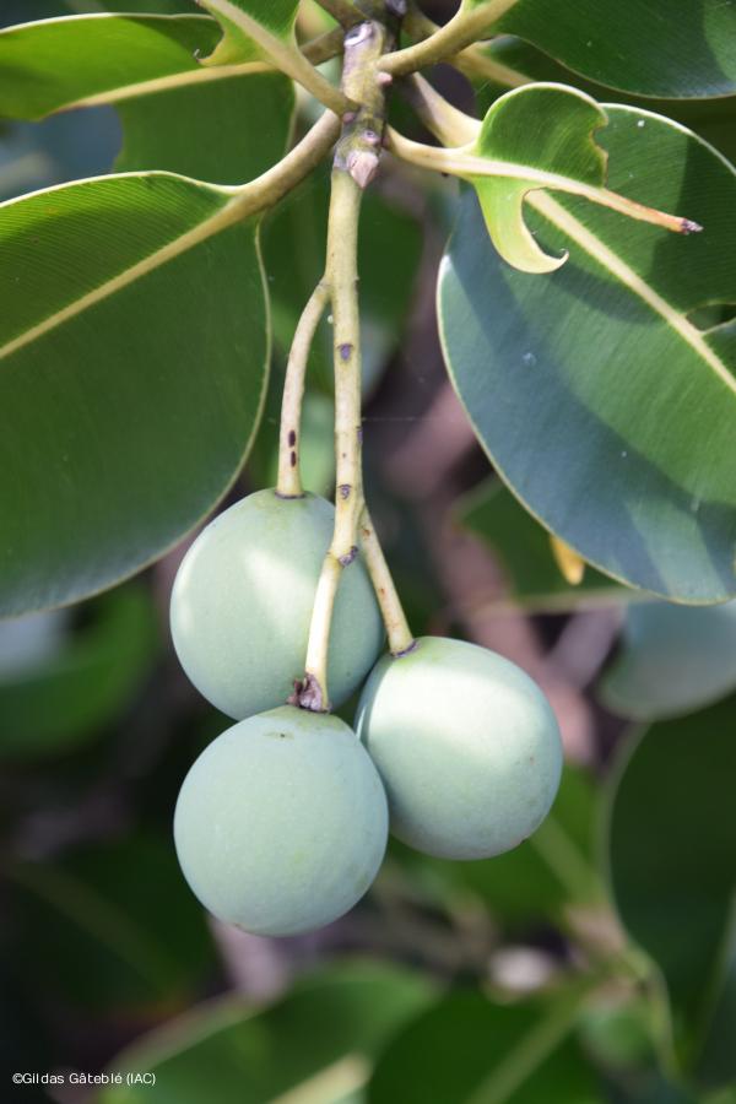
Input: Range to the green fruit seen at (282, 823) (metres)? Roughly is fine. Digits only.
Output: 0.30
Input: Quick one: depth of the fruit stalk seen at (347, 324) (metres)? Roughly is fine. Digits only.
Output: 0.32
Input: how far away is the surface at (644, 60) from the camera in this shot
(Unit: metres) Roughly is fine. Digits only.
Output: 0.35
Input: Depth of the round fruit seen at (266, 606) from the viewer (metres)? Roughly is fine. Digits only.
Output: 0.32
Input: Determine the additional camera distance of the surface at (131, 453) over the fruit cluster seen at (318, 769). (Unit: metres) Roughly is fine. Digits only.
Output: 0.07
Input: What's the range from the camera to the surface at (667, 507) (metres)? Roughly is fine. Digits only.
Output: 0.36
Input: In this photo, does the surface at (190, 821) lie less than 0.2m from the point the shot was taken from?
Output: No.
